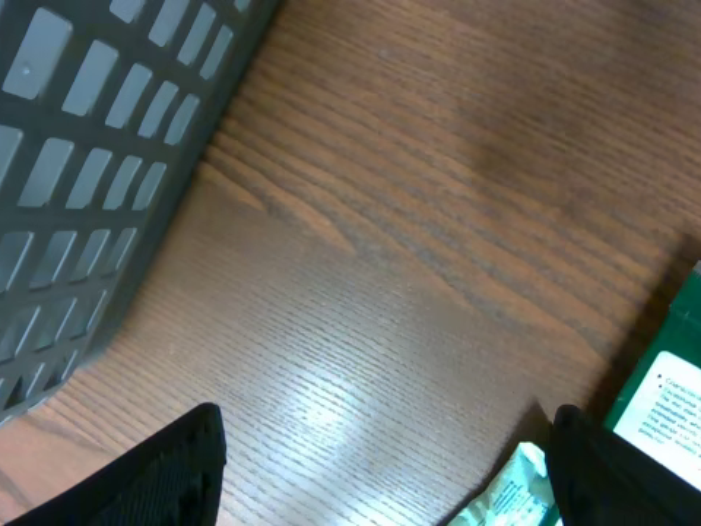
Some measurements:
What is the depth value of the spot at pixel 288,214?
28.2 cm
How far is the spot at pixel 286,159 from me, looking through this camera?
28.1 cm
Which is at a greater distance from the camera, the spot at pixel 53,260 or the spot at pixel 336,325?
the spot at pixel 336,325
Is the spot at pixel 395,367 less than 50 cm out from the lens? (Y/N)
Y
